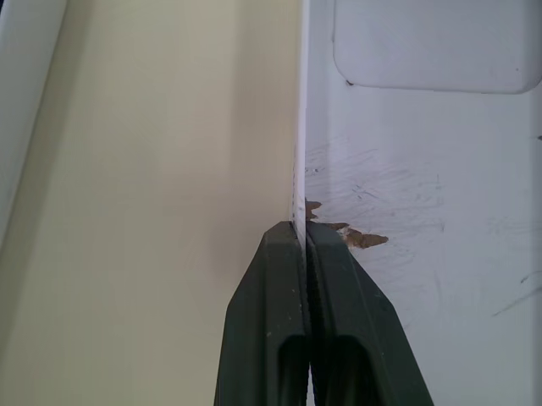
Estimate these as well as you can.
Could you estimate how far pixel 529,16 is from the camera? Around 4.9 inches.
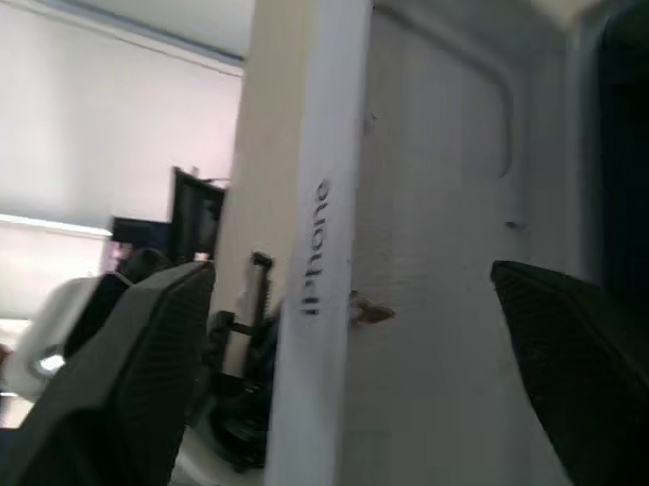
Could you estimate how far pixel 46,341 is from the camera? Around 5.5 inches.
